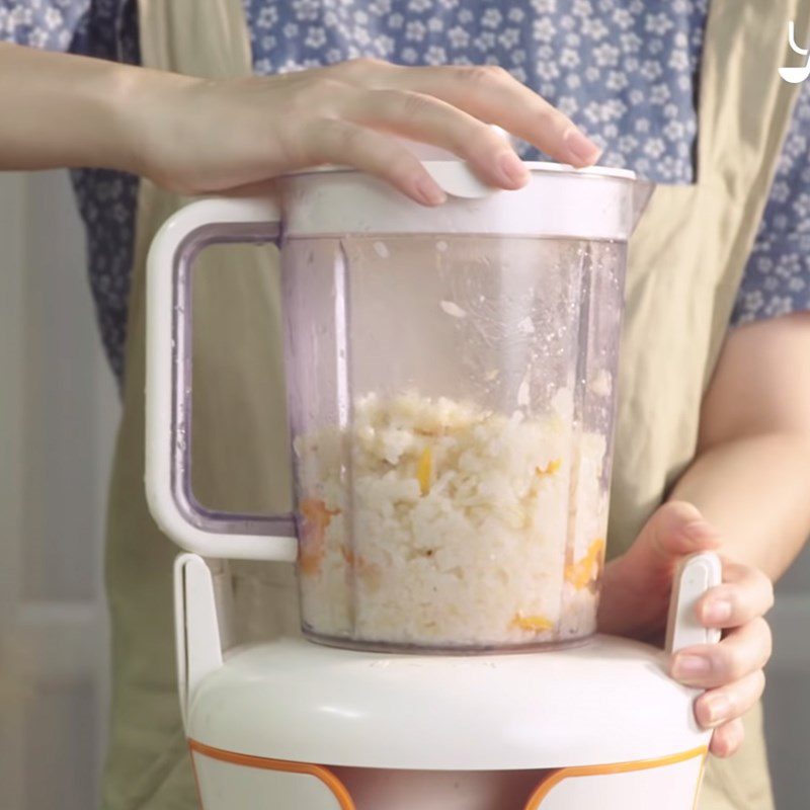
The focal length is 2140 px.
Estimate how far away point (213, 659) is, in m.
0.789
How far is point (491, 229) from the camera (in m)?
0.768
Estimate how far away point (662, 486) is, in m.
1.057
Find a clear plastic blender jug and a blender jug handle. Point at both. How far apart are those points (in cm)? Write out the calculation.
Clear plastic blender jug: pixel (422, 401), depth ≈ 78.1 cm
Blender jug handle: pixel (176, 386), depth ≈ 79.3 cm
Gap in the image plane ≈ 9.1 cm
Depth gap = 79.3 − 78.1 = 1.2 cm
Straight-line distance = √(gap in the image plane² + depth gap²) = √(9.1² + 1.2²) = 9.2 cm
